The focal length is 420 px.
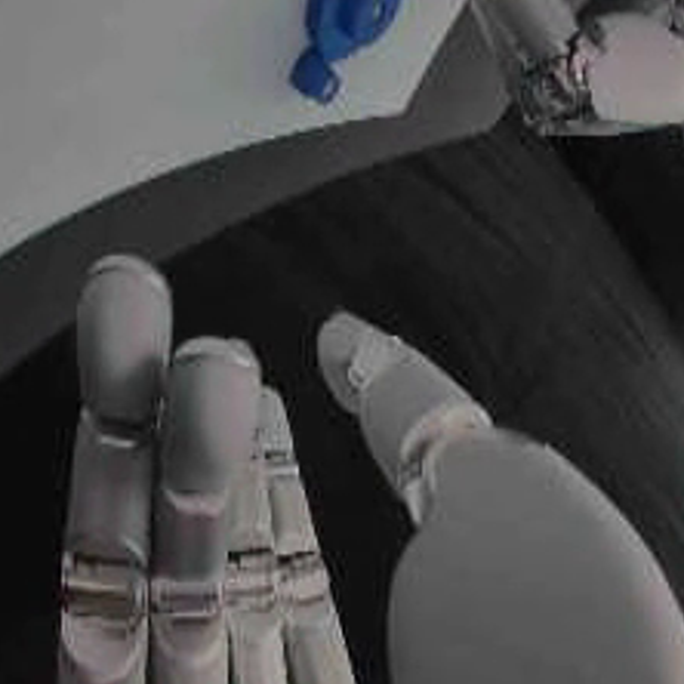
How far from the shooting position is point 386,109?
0.340 metres

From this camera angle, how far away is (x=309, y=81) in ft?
0.698

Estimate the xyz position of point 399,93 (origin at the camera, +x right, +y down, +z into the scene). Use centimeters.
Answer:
(4.5, -16.8, 33.6)

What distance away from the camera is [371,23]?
0.202 m

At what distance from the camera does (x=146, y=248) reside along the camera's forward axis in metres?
0.225

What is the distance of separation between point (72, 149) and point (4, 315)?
0.235ft

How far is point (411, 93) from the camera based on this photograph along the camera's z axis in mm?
354

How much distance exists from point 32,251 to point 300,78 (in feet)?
0.476

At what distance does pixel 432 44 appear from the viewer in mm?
313

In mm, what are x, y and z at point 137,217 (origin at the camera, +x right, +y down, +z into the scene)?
(-105, -56, 205)

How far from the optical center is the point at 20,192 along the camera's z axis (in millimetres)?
126

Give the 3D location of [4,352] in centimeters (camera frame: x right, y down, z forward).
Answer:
(-16.2, -0.7, 16.6)

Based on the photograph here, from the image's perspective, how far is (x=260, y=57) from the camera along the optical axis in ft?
0.620

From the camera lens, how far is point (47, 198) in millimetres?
139

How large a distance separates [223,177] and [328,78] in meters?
0.078

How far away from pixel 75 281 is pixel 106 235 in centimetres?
2.4

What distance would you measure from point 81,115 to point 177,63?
41 millimetres
